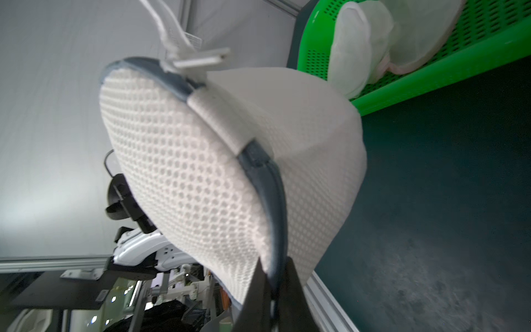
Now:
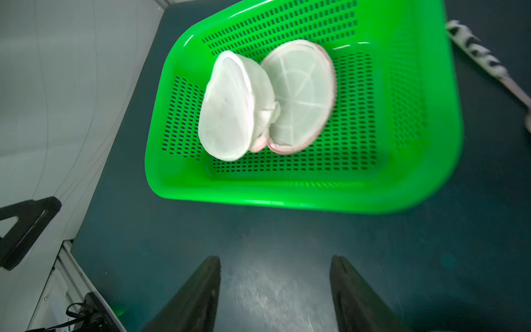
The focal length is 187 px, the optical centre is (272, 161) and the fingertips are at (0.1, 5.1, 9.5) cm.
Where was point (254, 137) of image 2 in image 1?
[374, 64]
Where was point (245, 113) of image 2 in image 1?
[364, 46]
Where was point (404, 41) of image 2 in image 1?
out of view
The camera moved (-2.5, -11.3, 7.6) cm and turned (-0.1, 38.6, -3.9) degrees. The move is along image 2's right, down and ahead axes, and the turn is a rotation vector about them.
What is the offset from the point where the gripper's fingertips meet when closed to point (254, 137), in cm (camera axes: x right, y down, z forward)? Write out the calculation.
Match in image 1: (374, 64)
Lens distortion: small, but non-square pixels can throw off triangulation
Depth by eye ≈ 28.0 cm
Right of the camera ≈ -2.6 cm
Down from the camera ≈ -3.3 cm
From the fingertips = (right, down, depth) - fingertips = (-2.6, -3.3, 28.0) - (0.1, 5.1, 9.5) = (-2.7, -8.4, 18.5) cm
Between the fingers? no
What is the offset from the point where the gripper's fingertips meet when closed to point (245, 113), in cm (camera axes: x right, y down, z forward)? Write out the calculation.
Match in image 1: (364, 46)
Lens distortion: small, but non-square pixels can throw off triangulation
Depth by eye ≈ 26.9 cm
Right of the camera ≈ -3.8 cm
Down from the camera ≈ -6.5 cm
From the fingertips = (right, down, depth) - fingertips = (-3.8, -6.5, 26.9) - (0.1, 5.1, 9.5) = (-3.9, -11.6, 17.4) cm
Between the fingers? no
